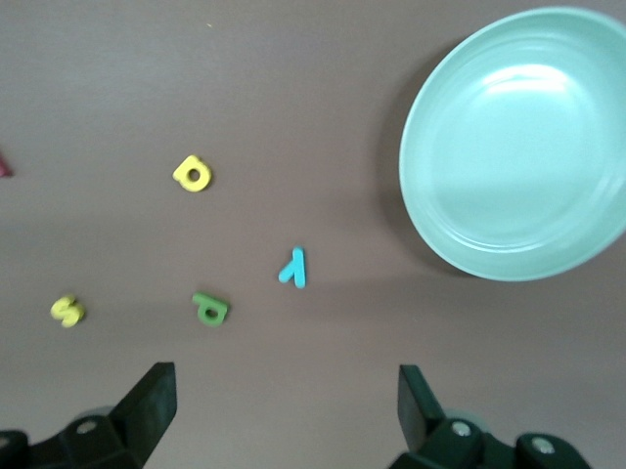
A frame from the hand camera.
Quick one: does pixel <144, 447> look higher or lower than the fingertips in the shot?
lower

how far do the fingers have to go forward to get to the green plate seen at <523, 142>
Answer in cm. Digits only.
14.8

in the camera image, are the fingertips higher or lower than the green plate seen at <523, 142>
lower

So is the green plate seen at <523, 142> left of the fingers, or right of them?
right

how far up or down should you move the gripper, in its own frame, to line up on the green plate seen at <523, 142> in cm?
up 11.8

